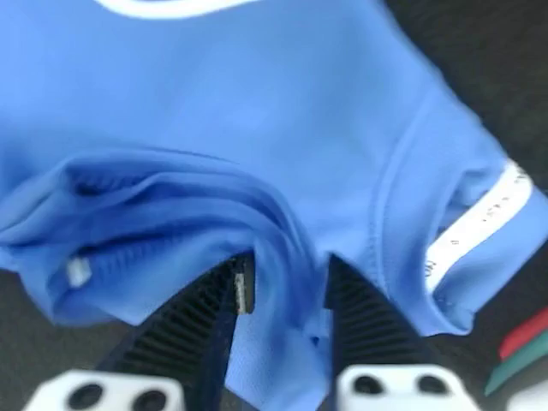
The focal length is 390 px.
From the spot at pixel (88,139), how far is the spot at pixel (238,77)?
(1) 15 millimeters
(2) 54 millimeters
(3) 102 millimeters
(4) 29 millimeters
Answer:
(2)
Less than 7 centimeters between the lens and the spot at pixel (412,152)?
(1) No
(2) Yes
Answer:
(1)
